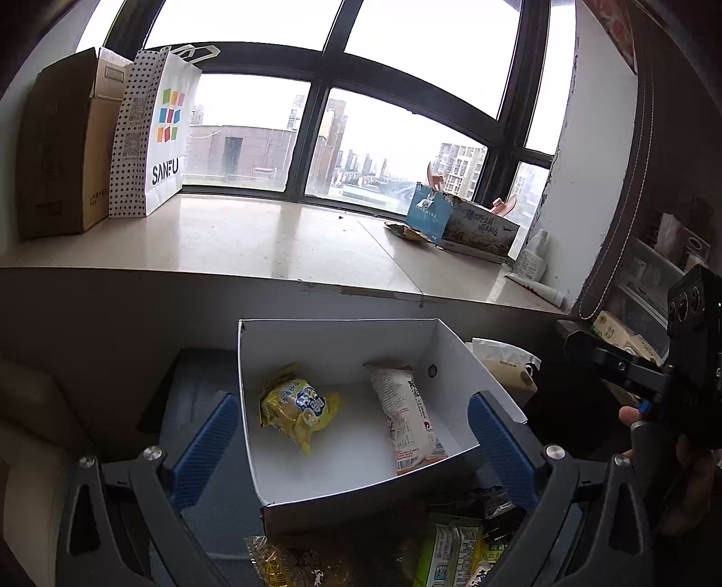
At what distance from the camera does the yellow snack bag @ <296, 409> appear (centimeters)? 28.9 centimeters
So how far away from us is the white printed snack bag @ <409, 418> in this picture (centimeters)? 32.0 centimeters
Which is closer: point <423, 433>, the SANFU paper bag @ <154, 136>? point <423, 433>
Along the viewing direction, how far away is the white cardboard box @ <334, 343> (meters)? 0.356 meters
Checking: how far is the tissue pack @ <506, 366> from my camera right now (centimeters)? 41.1 centimeters
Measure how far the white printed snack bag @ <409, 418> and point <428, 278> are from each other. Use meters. 0.292 meters
